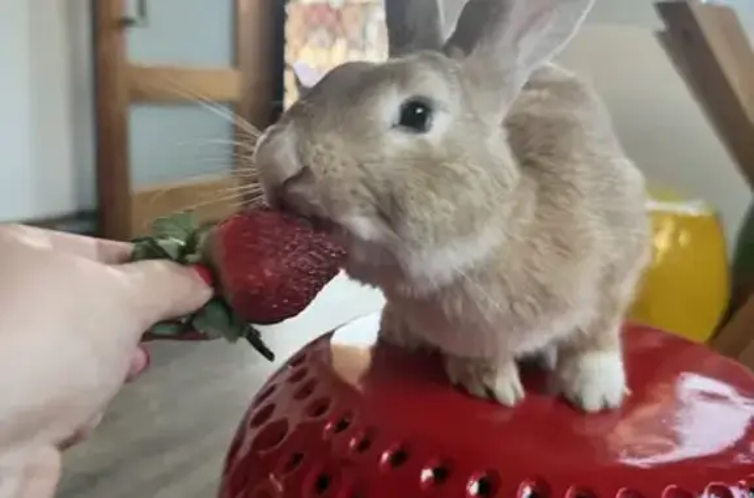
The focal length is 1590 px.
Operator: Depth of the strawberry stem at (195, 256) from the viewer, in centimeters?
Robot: Approx. 46 cm.
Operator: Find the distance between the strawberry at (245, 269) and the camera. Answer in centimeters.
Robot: Approx. 45 cm.
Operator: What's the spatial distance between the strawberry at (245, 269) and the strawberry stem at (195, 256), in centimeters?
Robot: Approx. 2 cm.
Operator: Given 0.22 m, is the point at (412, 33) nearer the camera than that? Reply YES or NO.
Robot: NO.
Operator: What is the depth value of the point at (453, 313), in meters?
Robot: Approx. 0.47 m.
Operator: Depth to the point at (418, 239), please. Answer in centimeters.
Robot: Approx. 44 cm.
